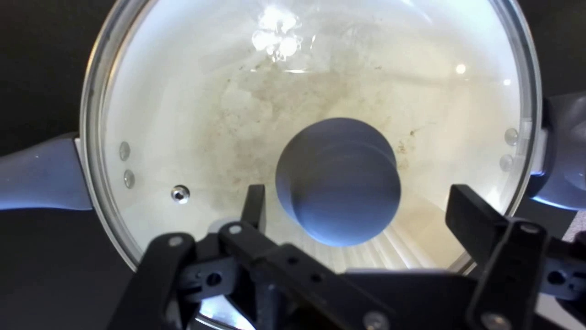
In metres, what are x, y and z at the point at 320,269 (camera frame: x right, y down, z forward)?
(0.007, 0.027, 0.088)

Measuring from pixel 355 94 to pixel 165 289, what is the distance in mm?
215

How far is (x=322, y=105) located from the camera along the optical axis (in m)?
0.265

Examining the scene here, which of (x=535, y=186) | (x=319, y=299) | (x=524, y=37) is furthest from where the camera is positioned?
(x=535, y=186)

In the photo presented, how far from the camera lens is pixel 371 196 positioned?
0.161 metres

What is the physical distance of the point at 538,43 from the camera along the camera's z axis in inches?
10.99

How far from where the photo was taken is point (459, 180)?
0.252 meters

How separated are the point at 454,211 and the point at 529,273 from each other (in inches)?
2.70

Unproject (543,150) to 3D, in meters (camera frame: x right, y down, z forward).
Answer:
(0.168, -0.011, 0.228)

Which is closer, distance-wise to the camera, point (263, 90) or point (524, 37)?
point (524, 37)

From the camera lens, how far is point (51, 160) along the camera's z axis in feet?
0.688

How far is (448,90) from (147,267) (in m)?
0.234

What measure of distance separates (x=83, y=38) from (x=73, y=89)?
0.128 ft

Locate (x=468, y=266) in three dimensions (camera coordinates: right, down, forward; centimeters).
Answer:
(12.2, 7.0, 23.5)

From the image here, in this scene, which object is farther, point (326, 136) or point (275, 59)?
point (275, 59)

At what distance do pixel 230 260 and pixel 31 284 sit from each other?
0.290m

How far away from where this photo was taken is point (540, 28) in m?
0.276

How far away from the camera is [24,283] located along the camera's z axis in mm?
296

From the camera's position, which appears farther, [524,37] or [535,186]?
[535,186]

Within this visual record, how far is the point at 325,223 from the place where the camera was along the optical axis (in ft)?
0.540

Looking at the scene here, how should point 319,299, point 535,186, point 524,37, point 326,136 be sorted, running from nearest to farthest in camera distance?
1. point 319,299
2. point 326,136
3. point 524,37
4. point 535,186

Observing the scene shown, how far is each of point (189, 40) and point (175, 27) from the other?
0.048 feet

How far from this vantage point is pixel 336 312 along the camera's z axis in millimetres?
71
